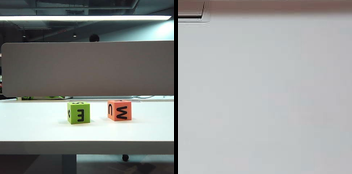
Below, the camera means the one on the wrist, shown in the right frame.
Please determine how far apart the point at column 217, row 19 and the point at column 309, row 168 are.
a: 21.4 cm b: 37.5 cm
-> b: 37.5 cm
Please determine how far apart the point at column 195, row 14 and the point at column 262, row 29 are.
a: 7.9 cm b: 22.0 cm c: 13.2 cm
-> c: 13.2 cm
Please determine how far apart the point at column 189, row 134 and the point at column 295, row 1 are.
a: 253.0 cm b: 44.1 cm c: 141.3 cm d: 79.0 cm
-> b: 44.1 cm
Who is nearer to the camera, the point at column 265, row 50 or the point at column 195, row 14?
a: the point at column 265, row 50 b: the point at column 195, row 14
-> a: the point at column 265, row 50
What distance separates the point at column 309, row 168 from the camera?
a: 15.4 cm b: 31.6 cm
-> b: 31.6 cm
